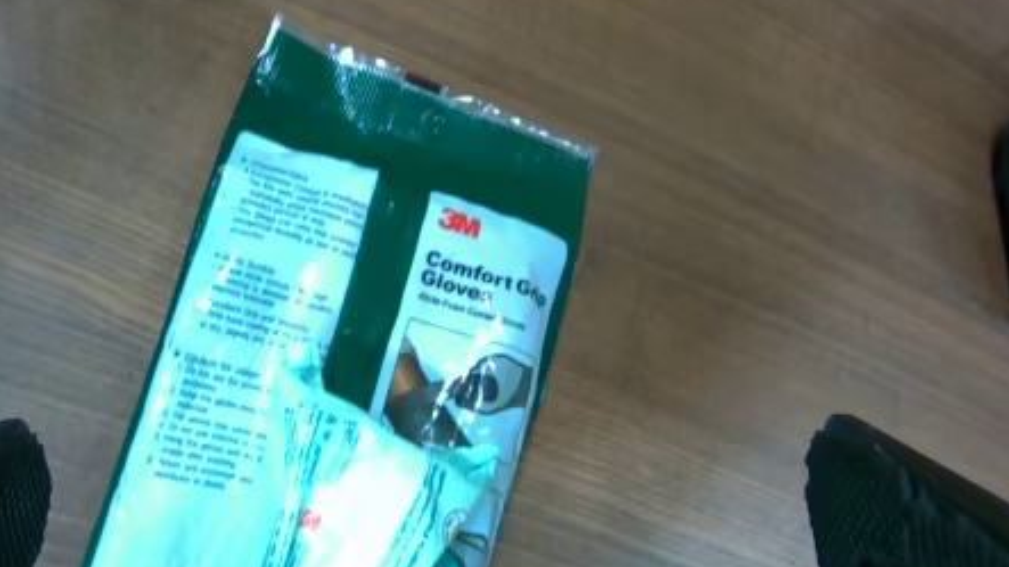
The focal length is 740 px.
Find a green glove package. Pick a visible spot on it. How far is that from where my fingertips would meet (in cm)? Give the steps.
Where the fingertips would meet: at (433, 462), depth ≈ 9.5 cm
Green glove package: at (388, 233), depth ≈ 26.1 cm
Ahead = object depth - fingertip depth = 26.1 - 9.5 = 16.6 cm
Right of the fingertips ≈ -1.8 cm
Down from the fingertips ≈ -2.2 cm
Straight-line distance = sqrt(ahead^2 + right^2 + down^2) = sqrt(16.6^2 + (-1.8)^2 + (-2.2)^2) = 16.8 cm
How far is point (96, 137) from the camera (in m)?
0.25
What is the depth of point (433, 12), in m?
0.30
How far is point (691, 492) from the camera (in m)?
0.29
